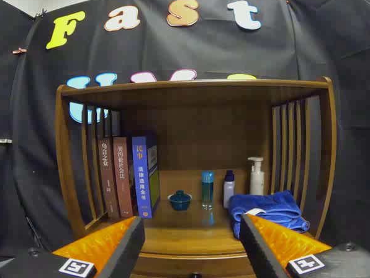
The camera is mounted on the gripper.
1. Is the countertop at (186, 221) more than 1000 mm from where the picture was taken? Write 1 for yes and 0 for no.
0
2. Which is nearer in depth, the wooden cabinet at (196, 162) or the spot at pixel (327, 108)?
the spot at pixel (327, 108)
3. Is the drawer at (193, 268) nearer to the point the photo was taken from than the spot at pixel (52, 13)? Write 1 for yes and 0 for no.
1
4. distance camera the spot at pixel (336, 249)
6.1 cm
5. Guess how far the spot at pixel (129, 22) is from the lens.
105.0 cm
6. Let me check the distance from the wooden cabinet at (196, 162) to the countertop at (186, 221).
27.0 cm
